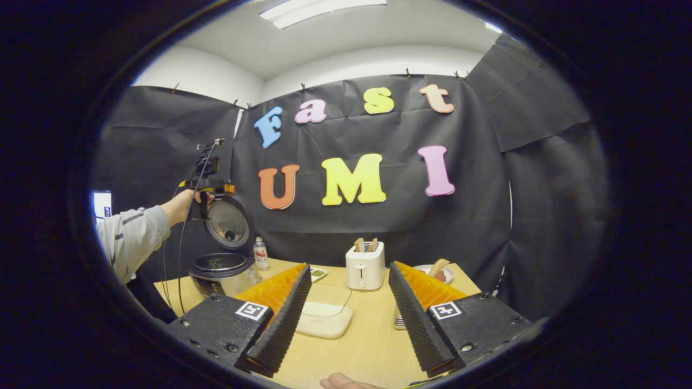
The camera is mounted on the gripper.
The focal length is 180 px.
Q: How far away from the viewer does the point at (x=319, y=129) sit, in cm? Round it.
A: ~102 cm.
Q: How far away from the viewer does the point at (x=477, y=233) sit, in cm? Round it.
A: ~72 cm.
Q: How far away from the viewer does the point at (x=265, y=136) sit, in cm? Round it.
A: ~111 cm.
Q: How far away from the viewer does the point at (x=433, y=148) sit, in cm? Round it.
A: ~82 cm.
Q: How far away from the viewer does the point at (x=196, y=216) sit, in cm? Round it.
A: ~36 cm.
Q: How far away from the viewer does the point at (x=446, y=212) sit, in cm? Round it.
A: ~78 cm.
